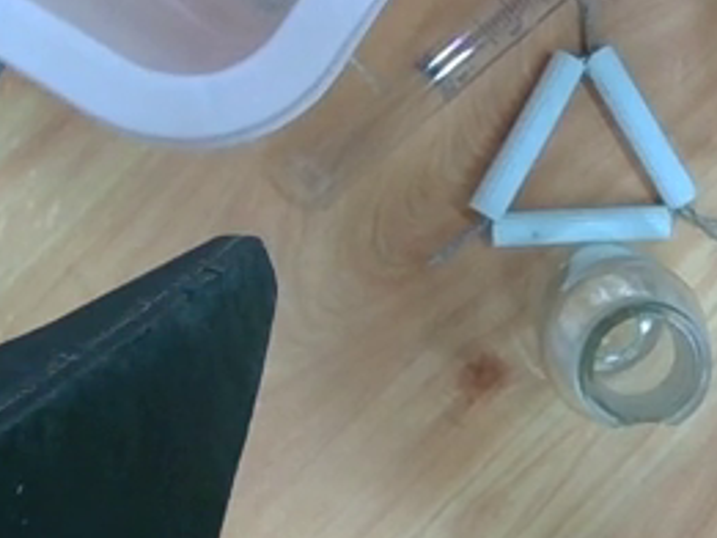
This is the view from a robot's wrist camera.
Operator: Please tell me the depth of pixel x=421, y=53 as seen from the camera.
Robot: 36.0 centimetres.
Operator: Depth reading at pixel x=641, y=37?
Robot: 35.5 centimetres.
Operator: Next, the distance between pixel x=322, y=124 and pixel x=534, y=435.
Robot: 11.6 centimetres.
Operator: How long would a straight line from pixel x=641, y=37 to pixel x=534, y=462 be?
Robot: 13.7 centimetres.
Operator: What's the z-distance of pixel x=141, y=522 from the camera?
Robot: 12.1 centimetres.
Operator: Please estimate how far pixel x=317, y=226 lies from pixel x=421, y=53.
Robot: 6.1 centimetres.
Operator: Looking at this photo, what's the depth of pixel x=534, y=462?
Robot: 37.7 centimetres.
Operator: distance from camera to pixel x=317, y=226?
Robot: 37.0 centimetres.
